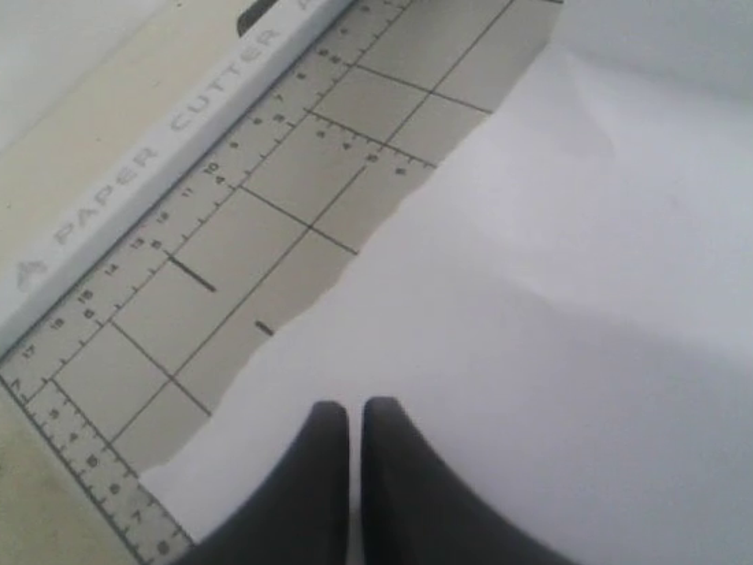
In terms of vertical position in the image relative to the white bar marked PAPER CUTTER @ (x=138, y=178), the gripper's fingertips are further down.
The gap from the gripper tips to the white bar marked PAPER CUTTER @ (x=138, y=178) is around 11 centimetres.
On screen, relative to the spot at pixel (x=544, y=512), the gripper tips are higher.
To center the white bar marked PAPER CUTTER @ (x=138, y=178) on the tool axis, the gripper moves 6 centimetres to the left and 4 centimetres up.
